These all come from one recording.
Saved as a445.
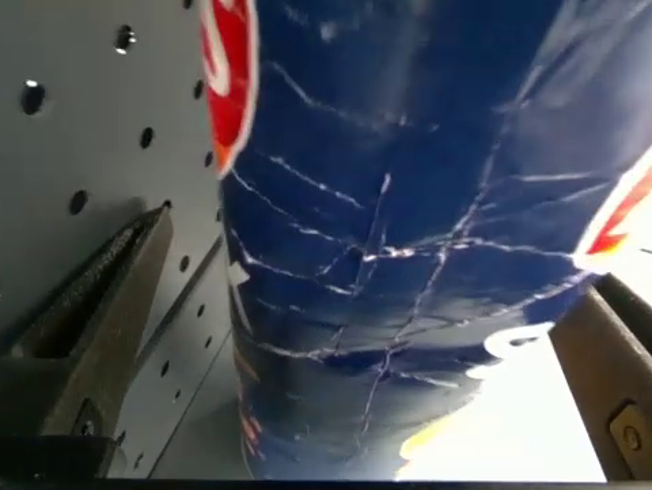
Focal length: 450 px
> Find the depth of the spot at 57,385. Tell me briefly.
About 69 mm.
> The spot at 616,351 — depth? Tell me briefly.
The spot at 616,351 sits about 87 mm away.
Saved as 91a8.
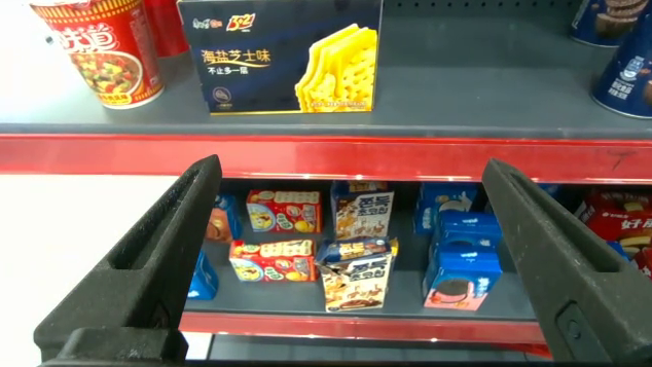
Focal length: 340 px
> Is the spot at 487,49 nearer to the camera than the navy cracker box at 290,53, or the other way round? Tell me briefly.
The navy cracker box at 290,53 is closest.
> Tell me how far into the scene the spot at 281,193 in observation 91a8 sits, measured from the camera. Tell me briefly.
The camera is 672 mm from the spot at 281,193 in observation 91a8.
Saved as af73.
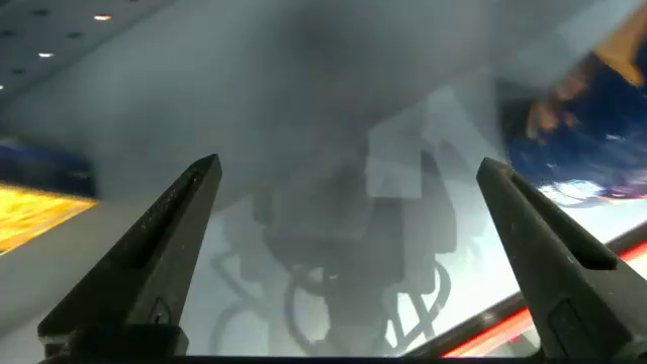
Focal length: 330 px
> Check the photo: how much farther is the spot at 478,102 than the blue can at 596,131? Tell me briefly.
by 75 mm
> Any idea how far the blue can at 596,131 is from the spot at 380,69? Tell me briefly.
roughly 117 mm
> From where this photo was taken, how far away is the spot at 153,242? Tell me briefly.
88 mm or so.
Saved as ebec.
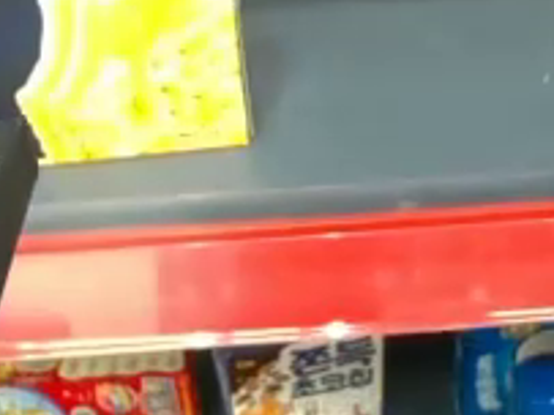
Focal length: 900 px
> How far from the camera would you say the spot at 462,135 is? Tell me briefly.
Depth: 307 mm.
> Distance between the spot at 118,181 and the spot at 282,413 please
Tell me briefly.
Estimated: 335 mm.
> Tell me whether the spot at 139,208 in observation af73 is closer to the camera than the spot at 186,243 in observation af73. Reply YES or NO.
NO
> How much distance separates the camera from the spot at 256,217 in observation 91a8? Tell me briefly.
Approximately 688 mm.
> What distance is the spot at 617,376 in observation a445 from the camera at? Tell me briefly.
The camera is 86 mm from the spot at 617,376 in observation a445.
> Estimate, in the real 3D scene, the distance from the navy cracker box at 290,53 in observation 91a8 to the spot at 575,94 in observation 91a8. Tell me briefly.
They're about 299 mm apart.
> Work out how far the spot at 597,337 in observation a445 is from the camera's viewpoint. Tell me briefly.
Maybe 92 mm.
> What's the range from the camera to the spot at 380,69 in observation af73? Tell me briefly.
197 mm.
